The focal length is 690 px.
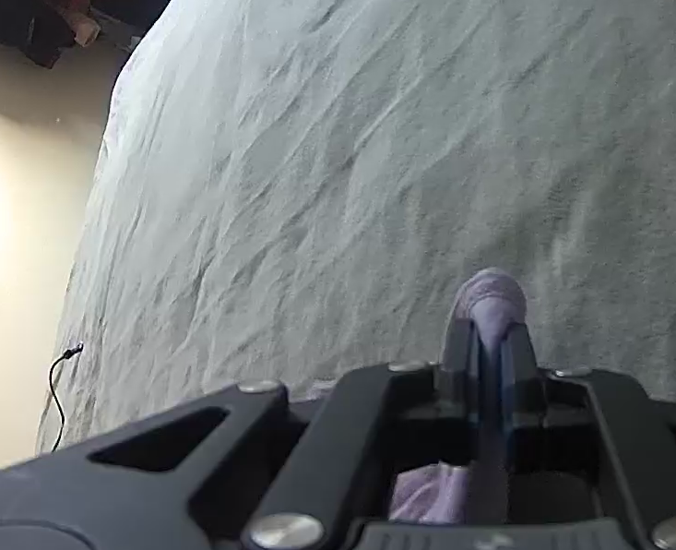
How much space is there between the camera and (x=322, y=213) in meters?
0.373

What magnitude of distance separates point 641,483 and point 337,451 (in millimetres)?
32

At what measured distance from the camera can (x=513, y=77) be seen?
0.251m

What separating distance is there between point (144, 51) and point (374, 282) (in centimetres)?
165.9

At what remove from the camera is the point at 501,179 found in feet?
0.782

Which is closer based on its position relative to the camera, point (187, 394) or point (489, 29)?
point (489, 29)

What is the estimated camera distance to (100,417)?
2.647 ft

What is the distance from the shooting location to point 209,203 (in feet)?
1.991

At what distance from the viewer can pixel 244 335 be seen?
426 millimetres

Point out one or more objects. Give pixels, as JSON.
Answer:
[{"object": "small lilac nub", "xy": [495, 296]}]

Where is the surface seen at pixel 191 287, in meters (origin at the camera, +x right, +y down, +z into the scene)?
(-0.123, 0.013, 0.569)

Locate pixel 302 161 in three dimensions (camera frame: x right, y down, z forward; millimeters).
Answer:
(-23, -70, 426)

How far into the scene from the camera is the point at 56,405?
3.997 feet

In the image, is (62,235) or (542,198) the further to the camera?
(62,235)

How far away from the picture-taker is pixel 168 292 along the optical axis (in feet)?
2.096

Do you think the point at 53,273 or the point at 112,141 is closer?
the point at 112,141

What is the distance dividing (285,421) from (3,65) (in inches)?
112.81

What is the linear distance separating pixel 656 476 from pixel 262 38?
0.637 meters
